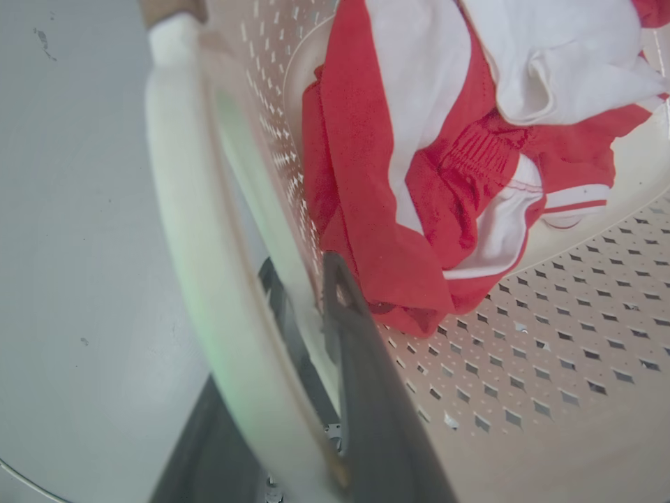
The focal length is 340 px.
At what distance from the camera does the surface at (71, 86) appear?
Answer: 31.8 centimeters
So how far away from us is the surface at (67, 292) in this picture?
Answer: 37.2 centimeters
Find which of the surface at (24, 250) and the surface at (68, 24) lies farther from the camera.
Answer: The surface at (24, 250)
What is the distance between the camera and the surface at (45, 273)?
Answer: 36.6 centimeters
Camera distance of the surface at (88, 258)?
Answer: 36.4 centimeters
How far back from the lens is the surface at (21, 239)?
Answer: 35.5 centimeters
